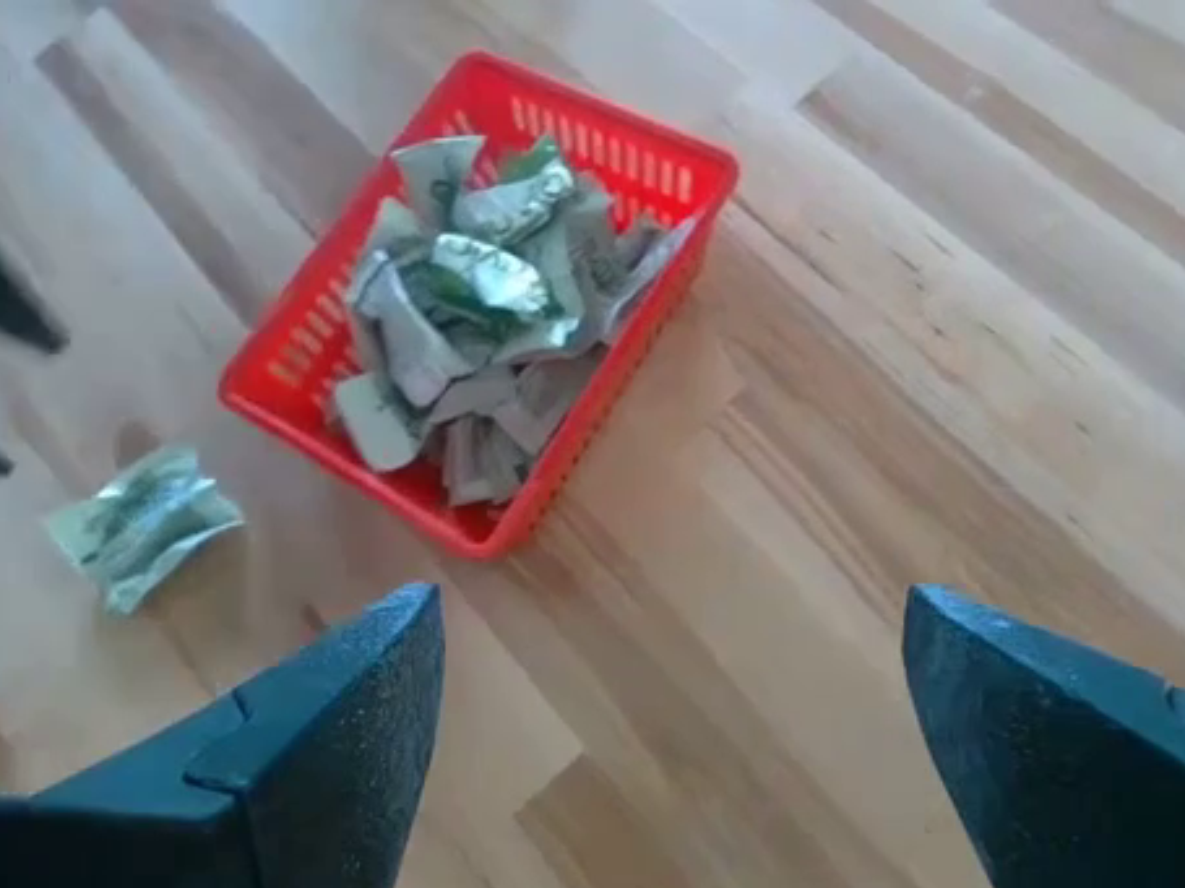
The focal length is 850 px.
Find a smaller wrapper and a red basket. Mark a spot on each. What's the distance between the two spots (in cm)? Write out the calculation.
Smaller wrapper: pixel (131, 532), depth ≈ 32.1 cm
Red basket: pixel (670, 173), depth ≈ 29.0 cm
Offset in the image plane ≈ 23.9 cm
Depth offset = 32.1 - 29.0 = 3.1 cm
Straight-line distance = √(offset in the image plane² + depth offset²) = √(23.9² + 3.1²) = 24.1 cm
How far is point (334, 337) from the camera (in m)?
0.30
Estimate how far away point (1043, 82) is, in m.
0.33
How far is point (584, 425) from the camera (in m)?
0.27
